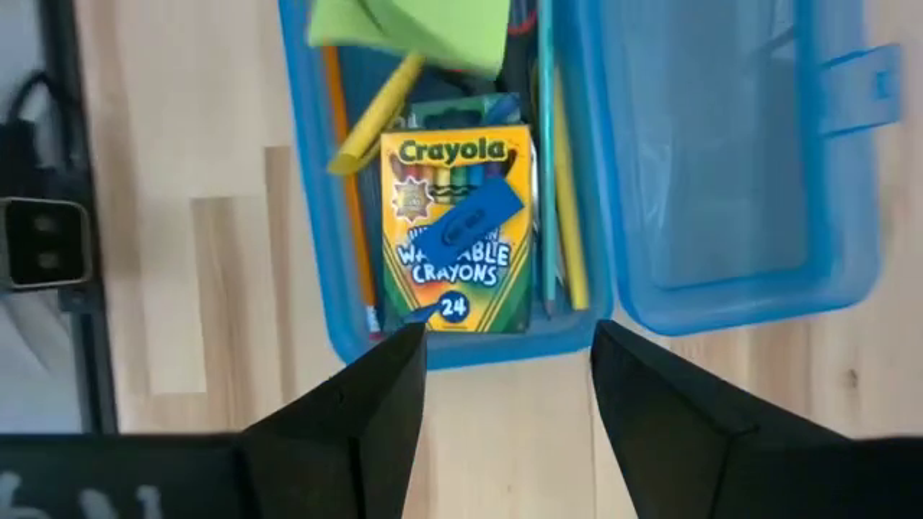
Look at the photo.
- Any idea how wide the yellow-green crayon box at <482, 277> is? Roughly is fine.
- My estimate is 7 centimetres.
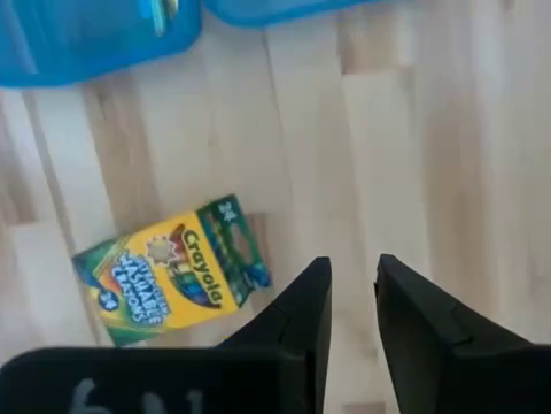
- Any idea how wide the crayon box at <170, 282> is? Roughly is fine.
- My estimate is 7 centimetres.
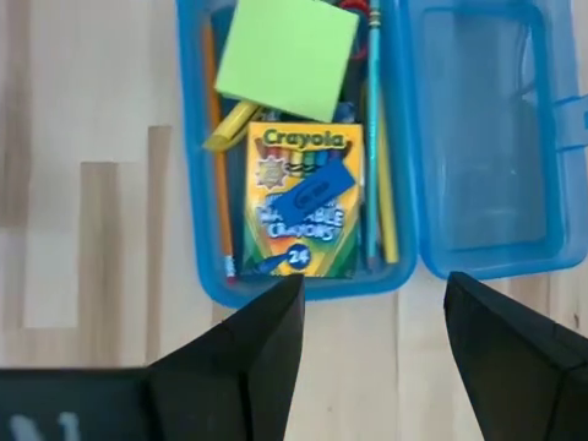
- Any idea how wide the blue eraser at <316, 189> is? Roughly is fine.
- My estimate is 2 centimetres.
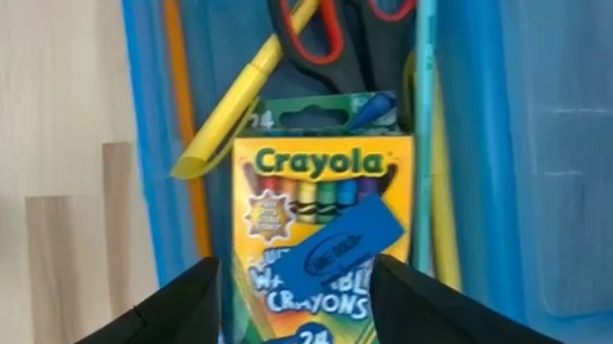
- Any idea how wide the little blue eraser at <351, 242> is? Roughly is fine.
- My estimate is 2 centimetres.
